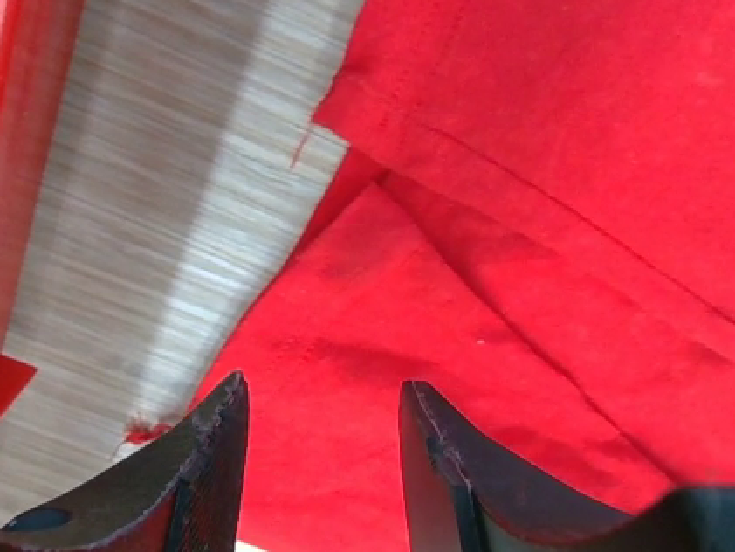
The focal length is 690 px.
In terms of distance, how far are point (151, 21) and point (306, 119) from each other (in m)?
0.04

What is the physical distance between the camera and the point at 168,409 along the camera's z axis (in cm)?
20.6

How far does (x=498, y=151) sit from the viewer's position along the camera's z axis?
17.0 centimetres

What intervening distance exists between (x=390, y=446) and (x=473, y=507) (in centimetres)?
12.5

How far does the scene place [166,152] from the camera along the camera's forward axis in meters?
0.18

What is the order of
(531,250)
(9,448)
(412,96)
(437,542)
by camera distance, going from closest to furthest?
(437,542)
(412,96)
(531,250)
(9,448)

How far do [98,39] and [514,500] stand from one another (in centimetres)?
14.5

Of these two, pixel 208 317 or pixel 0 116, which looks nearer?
pixel 0 116

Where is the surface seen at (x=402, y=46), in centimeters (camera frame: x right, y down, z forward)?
(0.8, -5.2, 15.9)

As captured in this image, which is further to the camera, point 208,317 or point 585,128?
point 208,317

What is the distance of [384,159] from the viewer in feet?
0.56

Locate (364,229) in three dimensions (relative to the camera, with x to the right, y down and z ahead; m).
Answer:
(-0.001, -0.011, 0.174)

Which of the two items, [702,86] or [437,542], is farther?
[702,86]

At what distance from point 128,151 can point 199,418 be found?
0.09 meters

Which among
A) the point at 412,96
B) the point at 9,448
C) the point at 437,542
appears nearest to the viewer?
the point at 437,542

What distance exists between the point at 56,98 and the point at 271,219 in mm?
60

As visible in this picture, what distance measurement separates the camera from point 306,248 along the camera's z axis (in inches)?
6.99

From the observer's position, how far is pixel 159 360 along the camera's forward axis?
0.653 ft

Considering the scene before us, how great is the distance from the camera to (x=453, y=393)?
7.71 inches

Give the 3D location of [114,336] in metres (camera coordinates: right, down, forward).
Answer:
(-0.074, 0.018, 0.196)

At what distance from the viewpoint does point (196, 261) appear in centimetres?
18.7

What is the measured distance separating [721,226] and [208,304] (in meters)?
0.14

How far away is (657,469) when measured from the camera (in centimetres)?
20.3
